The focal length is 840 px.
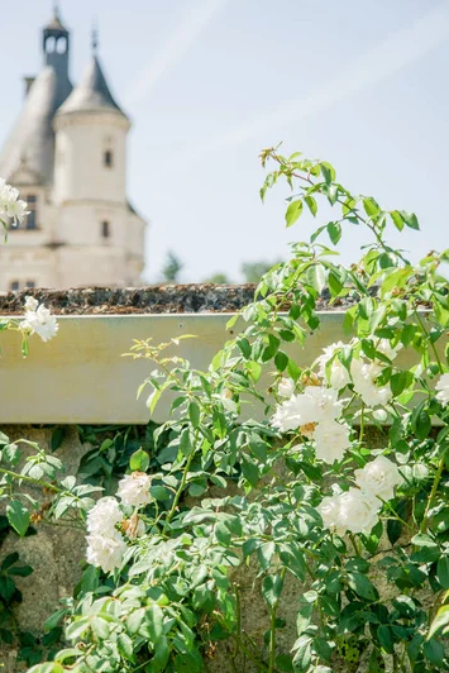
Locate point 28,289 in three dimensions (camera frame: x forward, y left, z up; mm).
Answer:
(2454, 576, 139)

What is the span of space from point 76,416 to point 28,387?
0.49 feet

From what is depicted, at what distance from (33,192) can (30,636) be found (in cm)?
3651

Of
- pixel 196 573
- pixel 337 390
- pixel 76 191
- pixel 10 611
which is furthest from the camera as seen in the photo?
pixel 76 191

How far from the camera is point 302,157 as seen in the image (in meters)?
1.66

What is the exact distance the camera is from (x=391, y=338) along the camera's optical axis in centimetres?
149

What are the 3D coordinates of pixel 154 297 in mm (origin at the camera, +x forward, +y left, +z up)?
(2275, 189, 105)

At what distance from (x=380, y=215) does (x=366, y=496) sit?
1.71 ft

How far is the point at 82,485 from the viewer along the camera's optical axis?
1926 millimetres

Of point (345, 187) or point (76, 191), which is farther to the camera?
point (76, 191)

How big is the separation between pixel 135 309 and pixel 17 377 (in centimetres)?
36

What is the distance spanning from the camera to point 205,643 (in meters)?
1.84

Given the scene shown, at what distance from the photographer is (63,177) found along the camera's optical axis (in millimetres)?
36593

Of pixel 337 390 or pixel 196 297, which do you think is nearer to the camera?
pixel 337 390

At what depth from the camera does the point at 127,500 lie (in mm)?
1619

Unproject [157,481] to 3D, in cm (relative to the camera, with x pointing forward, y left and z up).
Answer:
(207, 17, -36)

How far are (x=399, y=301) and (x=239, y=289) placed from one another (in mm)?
873

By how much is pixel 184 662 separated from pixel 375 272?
0.79 metres

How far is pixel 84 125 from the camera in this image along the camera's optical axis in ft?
118

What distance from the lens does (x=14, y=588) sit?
2090mm

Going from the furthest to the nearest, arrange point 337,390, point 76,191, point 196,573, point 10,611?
point 76,191 > point 10,611 > point 337,390 > point 196,573

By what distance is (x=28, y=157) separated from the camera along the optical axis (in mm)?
37466

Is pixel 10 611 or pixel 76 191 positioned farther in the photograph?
pixel 76 191
